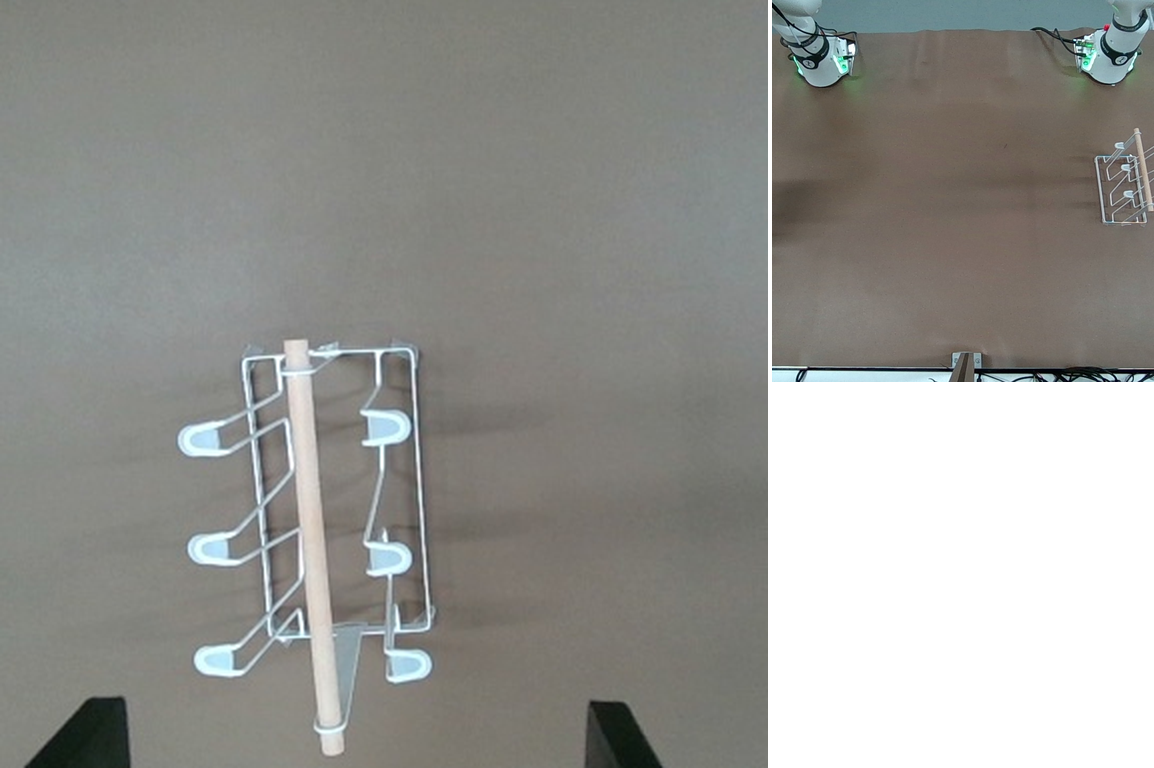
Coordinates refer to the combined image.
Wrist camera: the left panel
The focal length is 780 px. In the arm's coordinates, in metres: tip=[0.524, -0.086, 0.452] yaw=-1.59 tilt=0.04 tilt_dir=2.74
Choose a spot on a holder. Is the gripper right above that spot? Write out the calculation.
Holder: pixel (320, 547)
Where the gripper would land: (403, 460)
Offset right in the picture: about -0.045 m
Offset up in the picture: about -0.026 m
Picture right, in the arm's axes = (cos(yaw), sin(yaw)) = (cos(-1.59), sin(-1.59)) = (-0.019, -1.000)
Picture up, in the arm's axes = (-sin(yaw), cos(yaw)) = (1.000, -0.019)
Move = offset right * picture right + offset up * picture up = -0.045 * (-0.019, -1.000) + (-0.026) * (1.000, -0.019) = (-0.025, 0.045) m
Target = tip + move = (0.524, -0.086) + (-0.025, 0.045) = (0.499, -0.041) m
Length of the move = sqrt((-0.025)^2 + 0.045^2) = 0.051 m
Lined up (within 0.02 m)? 0.051 >= 0.02, so no
